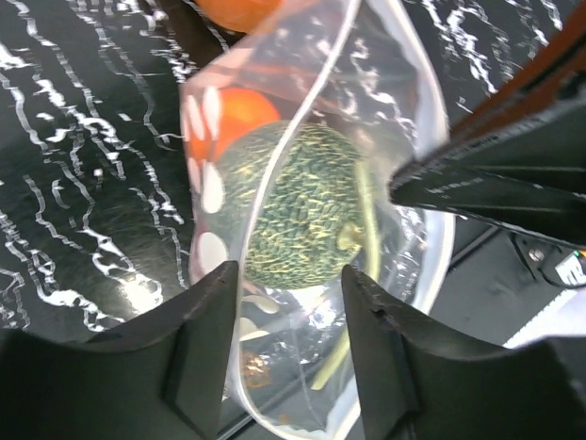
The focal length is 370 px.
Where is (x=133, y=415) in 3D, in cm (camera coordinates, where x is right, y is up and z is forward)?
(-2.6, -3.2, 5.9)

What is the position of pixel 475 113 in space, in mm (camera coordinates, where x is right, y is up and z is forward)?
(69, 40, 137)

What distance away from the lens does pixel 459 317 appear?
0.433 meters

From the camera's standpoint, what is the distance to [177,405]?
2.87 inches

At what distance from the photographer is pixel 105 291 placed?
0.351 meters

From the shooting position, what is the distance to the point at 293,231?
21.8cm

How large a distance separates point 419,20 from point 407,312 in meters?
0.440

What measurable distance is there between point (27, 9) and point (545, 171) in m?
0.432

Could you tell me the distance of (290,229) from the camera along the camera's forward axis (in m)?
0.218

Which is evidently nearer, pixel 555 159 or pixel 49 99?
pixel 555 159

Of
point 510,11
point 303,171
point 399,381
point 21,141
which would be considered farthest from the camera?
point 510,11

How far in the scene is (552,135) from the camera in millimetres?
117

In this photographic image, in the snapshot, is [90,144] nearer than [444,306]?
Yes

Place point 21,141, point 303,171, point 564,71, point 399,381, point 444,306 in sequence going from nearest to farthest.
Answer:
1. point 399,381
2. point 564,71
3. point 303,171
4. point 21,141
5. point 444,306

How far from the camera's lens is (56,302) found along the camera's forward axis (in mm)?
341

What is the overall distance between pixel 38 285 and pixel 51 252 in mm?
33

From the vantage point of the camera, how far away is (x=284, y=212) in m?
0.215

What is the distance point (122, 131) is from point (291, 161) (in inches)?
8.86

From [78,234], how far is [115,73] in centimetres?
15.8

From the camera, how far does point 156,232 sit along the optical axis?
0.361 metres

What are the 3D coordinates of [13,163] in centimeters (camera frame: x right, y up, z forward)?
(-25.6, 5.2, 33.4)

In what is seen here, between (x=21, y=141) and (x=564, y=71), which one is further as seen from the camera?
(x=21, y=141)
